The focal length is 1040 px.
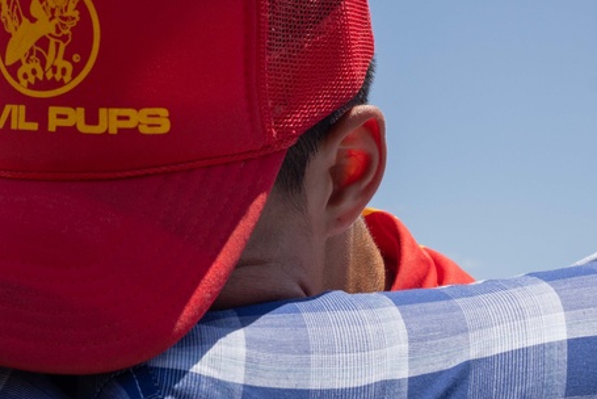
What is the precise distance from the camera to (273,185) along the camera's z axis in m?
1.40

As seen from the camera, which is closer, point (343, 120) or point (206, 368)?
point (206, 368)

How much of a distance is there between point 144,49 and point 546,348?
610mm

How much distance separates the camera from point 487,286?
4.47ft

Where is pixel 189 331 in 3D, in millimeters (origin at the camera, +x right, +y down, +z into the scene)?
(-128, 155, 1211)

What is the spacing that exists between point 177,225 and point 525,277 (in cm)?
47

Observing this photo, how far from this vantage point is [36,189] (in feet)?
4.27

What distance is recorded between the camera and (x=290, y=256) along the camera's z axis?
1438 mm

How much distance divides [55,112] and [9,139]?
82 millimetres

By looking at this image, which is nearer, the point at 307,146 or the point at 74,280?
the point at 74,280

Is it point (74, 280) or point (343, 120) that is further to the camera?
point (343, 120)

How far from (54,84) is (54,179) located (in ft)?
0.40

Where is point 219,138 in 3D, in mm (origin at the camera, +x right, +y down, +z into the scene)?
(-100, -78, 1320)

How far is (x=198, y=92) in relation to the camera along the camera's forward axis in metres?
1.31

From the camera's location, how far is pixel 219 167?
1.33 metres

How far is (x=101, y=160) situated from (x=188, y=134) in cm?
11

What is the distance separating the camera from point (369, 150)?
1.52m

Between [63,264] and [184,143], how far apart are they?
218mm

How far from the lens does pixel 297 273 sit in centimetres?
144

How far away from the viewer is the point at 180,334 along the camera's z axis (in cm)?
119

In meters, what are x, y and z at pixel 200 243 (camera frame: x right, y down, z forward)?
(-0.12, 0.05, 1.28)
